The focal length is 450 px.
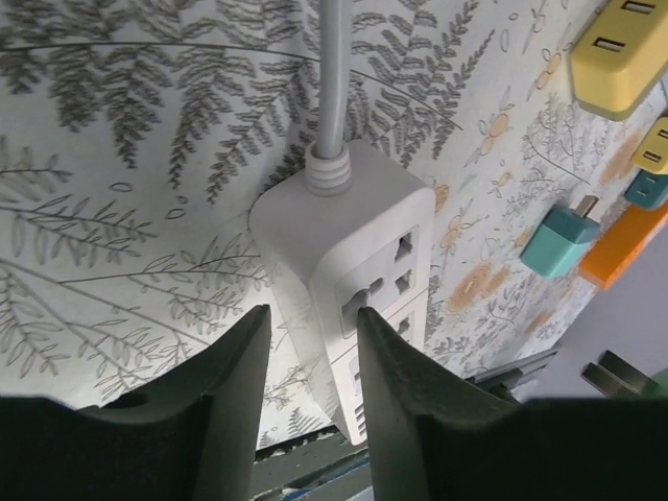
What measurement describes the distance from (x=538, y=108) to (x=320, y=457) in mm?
250

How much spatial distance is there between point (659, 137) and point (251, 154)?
14.44 inches

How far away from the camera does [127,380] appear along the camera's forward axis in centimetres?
14.1

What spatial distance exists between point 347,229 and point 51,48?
0.240 ft

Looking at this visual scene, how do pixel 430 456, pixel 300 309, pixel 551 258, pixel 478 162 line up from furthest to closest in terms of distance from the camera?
pixel 551 258, pixel 478 162, pixel 300 309, pixel 430 456

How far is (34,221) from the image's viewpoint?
0.094 meters

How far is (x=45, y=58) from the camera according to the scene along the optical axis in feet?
0.261

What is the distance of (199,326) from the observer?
0.148 metres

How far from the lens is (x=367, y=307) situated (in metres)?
0.135

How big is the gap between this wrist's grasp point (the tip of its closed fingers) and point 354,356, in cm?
2.1

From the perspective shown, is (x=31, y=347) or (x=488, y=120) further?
(x=488, y=120)

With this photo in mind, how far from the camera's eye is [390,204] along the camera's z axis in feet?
0.401

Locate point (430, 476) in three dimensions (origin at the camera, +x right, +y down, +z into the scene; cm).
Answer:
(1.2, 2.8, 5.6)

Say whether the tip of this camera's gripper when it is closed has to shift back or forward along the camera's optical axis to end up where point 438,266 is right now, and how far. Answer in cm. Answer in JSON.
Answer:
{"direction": "forward", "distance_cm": 9.7}

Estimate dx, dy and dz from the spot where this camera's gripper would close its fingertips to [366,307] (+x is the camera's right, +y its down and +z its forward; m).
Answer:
(0.016, -0.003, -0.014)

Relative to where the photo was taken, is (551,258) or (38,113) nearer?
(38,113)

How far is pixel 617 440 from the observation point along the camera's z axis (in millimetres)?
32

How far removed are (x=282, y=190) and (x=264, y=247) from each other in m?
0.018

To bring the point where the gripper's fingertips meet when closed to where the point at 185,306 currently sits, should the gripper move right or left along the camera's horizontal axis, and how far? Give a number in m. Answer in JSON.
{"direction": "left", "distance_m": 0.040}

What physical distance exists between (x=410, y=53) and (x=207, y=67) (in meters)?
0.068

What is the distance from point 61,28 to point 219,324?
0.100m

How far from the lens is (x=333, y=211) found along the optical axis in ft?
0.398

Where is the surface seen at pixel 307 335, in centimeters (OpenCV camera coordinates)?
(-0.9, 2.8, 14.9)

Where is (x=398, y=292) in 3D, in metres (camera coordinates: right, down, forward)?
(0.021, 0.014, 0.151)

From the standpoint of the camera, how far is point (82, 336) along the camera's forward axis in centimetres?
11.9

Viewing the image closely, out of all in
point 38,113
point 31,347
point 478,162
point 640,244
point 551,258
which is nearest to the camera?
point 38,113

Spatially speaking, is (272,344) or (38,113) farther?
(272,344)
